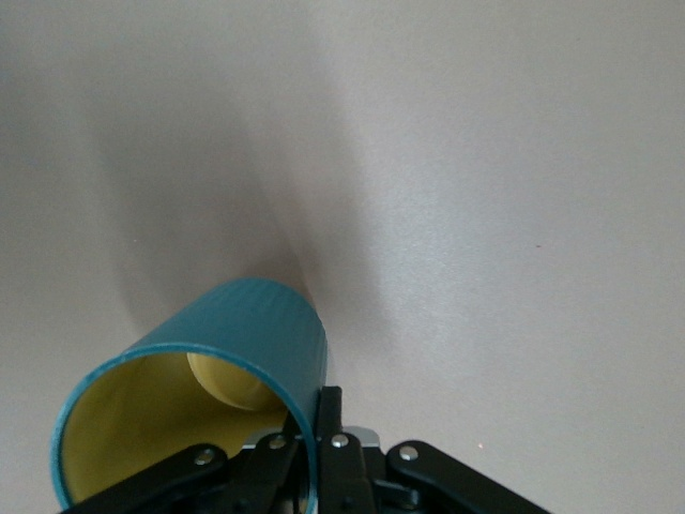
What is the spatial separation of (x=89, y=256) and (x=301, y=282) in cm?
11.5

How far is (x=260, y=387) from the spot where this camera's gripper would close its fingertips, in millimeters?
59

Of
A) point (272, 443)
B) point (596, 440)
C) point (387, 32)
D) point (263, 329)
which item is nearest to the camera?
point (272, 443)

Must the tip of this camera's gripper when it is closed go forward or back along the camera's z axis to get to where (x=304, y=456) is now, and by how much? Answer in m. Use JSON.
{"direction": "back", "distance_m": 0.038}

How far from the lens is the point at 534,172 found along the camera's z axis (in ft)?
0.71

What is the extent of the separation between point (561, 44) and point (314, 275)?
173 millimetres

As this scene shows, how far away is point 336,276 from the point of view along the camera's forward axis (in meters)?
0.22

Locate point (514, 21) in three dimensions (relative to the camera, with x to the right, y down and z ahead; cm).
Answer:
(8.5, -11.9, 20.6)

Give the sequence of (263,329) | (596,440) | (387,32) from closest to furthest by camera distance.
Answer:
(263,329) < (387,32) < (596,440)

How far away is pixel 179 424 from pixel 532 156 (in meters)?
0.22

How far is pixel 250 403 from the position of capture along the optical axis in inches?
8.37

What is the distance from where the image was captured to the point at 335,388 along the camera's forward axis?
15.7 cm

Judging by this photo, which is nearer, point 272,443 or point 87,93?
point 272,443

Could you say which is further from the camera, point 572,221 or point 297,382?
point 572,221

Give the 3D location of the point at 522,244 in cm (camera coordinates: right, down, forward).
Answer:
(9.6, -0.8, 22.2)

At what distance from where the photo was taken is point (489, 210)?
0.721 feet

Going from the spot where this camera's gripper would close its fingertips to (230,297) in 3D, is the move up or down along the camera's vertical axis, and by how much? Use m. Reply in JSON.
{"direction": "up", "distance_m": 0.043}

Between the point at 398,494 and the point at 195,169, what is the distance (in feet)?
0.58

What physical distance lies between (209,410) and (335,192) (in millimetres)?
126

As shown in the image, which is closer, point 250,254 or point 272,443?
point 272,443

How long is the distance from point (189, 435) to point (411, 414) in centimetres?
12.0

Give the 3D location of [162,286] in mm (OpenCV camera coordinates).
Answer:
(-99, 15, 224)

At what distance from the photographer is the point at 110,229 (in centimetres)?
21.9

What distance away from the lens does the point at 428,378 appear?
233mm

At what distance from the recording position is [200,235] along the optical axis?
8.65 inches

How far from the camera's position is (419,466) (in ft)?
0.34

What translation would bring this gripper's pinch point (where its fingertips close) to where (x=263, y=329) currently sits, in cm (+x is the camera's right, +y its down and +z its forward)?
(-1.8, -3.5, -1.7)
